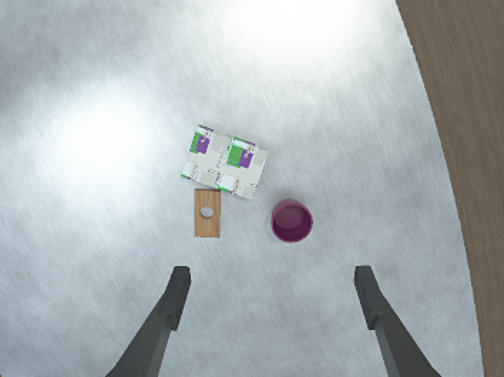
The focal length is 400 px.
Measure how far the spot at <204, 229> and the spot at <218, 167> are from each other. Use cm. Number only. 8.7
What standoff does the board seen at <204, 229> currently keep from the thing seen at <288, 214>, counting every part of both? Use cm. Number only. 6.3
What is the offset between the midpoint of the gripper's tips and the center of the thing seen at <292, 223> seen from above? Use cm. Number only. 10.4
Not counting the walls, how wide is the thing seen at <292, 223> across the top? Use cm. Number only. 4.5
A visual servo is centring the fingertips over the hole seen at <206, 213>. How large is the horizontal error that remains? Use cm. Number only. 9.8
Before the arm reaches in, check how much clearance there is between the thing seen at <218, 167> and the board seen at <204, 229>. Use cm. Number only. 0.6
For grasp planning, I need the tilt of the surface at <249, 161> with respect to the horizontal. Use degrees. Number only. 0
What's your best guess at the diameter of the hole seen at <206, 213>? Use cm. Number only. 1.6
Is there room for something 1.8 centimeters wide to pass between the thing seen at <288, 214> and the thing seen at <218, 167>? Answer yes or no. Yes.
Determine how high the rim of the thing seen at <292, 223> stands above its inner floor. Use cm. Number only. 3.2
